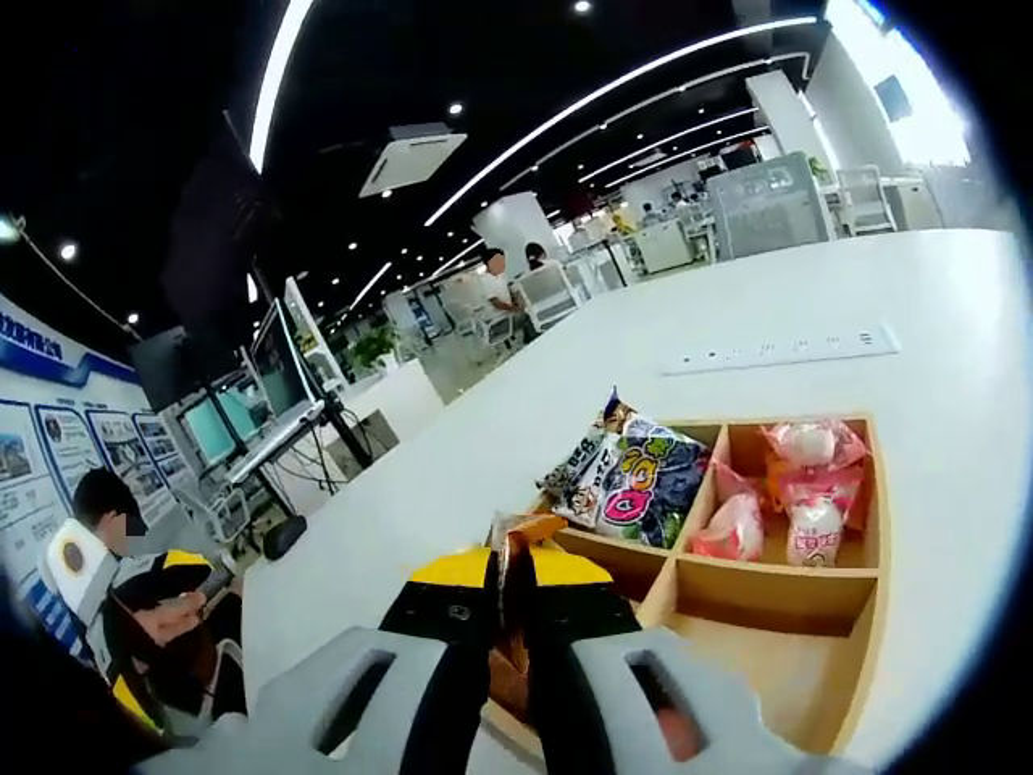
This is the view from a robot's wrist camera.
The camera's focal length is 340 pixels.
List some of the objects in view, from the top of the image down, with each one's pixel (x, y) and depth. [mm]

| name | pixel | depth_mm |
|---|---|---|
| computer monitor | [744, 155] | 3369 |
| white office chair | [694, 217] | 4143 |
| white office chair | [547, 296] | 3038 |
| green potted plant | [375, 349] | 2002 |
| computer monitor | [275, 356] | 657 |
| black computer mouse | [278, 540] | 407 |

